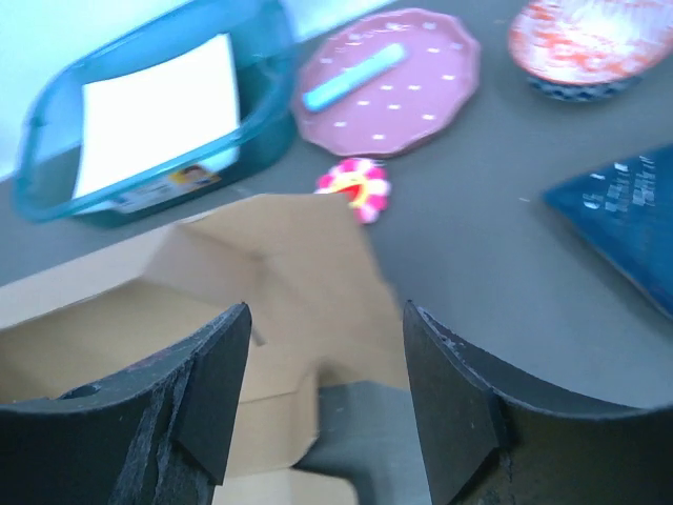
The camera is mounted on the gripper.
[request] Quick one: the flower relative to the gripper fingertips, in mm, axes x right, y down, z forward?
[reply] (25, -94, 242)
